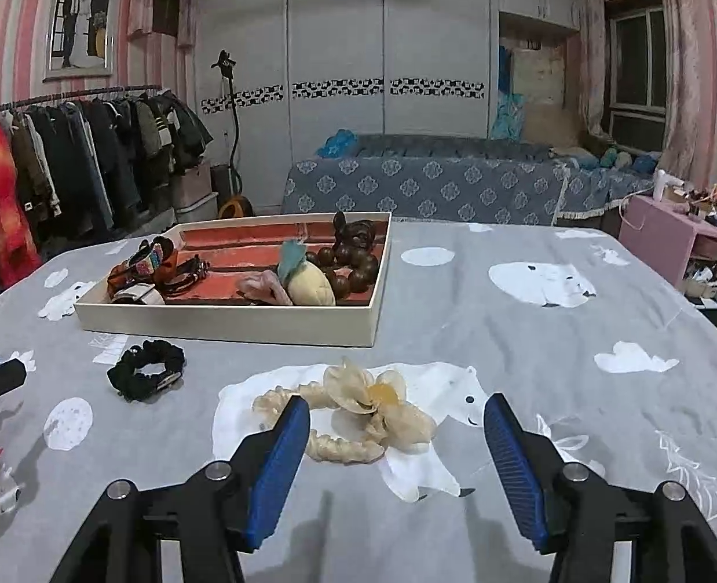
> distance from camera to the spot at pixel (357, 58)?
289.2 centimeters
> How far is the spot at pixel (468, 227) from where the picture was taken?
49.1 centimeters
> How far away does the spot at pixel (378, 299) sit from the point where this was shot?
29.1 centimeters
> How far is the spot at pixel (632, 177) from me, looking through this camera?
138.4 centimeters
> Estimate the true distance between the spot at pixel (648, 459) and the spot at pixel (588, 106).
355.3 centimeters
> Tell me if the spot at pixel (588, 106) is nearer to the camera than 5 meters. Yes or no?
yes
